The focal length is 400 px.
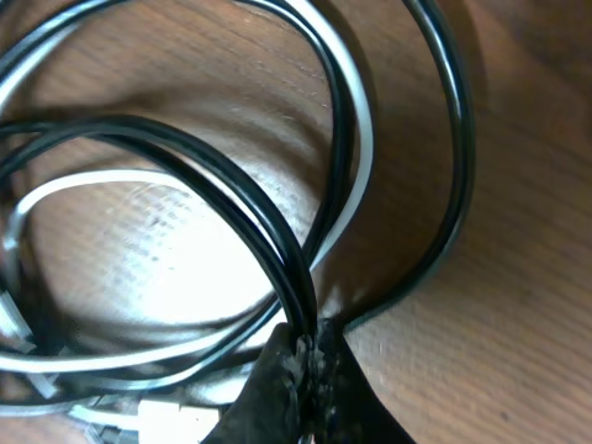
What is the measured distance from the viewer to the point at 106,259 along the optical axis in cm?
12.2

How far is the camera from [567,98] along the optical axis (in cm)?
9.1

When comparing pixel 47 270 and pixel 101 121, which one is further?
pixel 47 270

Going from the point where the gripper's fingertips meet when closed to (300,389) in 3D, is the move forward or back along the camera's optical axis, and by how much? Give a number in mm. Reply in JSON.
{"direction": "back", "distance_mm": 24}

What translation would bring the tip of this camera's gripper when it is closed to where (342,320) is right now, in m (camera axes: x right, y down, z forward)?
(0.013, -0.006, 0.020)

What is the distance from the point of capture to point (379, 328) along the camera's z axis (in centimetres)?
11.4

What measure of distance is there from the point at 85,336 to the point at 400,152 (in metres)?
0.114

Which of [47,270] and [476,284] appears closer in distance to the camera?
[476,284]

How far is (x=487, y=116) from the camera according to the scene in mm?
95

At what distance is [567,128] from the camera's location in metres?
0.093

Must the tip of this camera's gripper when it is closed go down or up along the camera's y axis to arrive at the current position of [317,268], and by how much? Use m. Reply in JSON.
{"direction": "up", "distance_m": 0.022}

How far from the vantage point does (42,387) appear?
134 mm

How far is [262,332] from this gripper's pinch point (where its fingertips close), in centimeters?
2.6

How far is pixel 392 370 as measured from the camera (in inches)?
4.58

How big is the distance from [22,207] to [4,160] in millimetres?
14

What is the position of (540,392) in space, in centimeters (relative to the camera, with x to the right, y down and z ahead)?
(6.9, 4.8, 11.1)

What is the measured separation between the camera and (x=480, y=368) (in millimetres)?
112

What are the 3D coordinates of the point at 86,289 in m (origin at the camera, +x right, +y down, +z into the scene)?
(-0.066, 0.021, 0.126)

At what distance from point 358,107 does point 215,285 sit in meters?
0.064

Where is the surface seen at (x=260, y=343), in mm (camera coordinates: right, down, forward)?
(-10, 36, 120)

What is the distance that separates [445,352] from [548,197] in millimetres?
49

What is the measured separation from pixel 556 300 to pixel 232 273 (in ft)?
0.288

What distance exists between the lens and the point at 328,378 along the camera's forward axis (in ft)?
0.229

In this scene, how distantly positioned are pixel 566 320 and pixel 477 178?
46 millimetres
